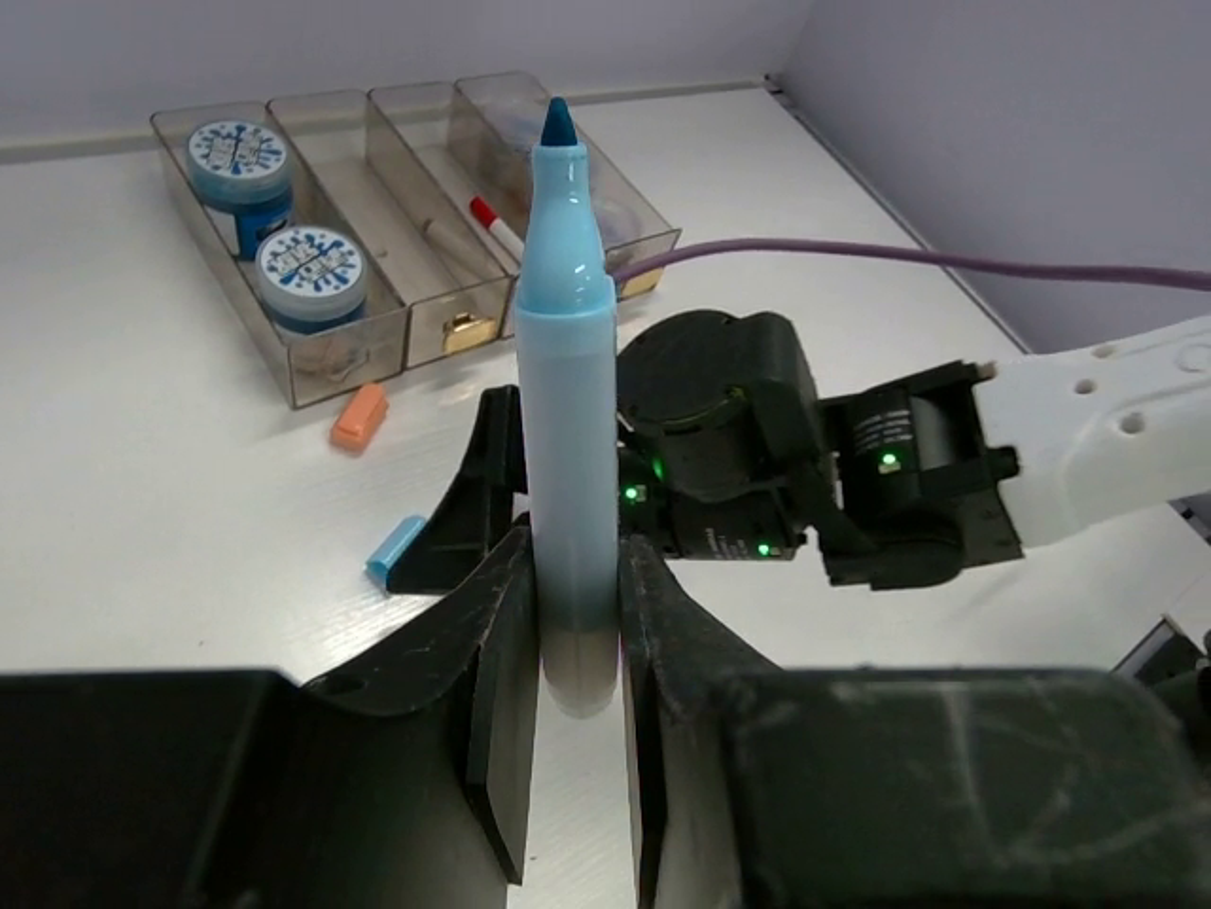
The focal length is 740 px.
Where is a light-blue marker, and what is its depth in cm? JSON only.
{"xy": [564, 322], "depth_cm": 9.5}
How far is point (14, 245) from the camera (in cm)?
47.5
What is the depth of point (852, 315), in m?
0.69
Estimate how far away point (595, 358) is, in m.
0.10
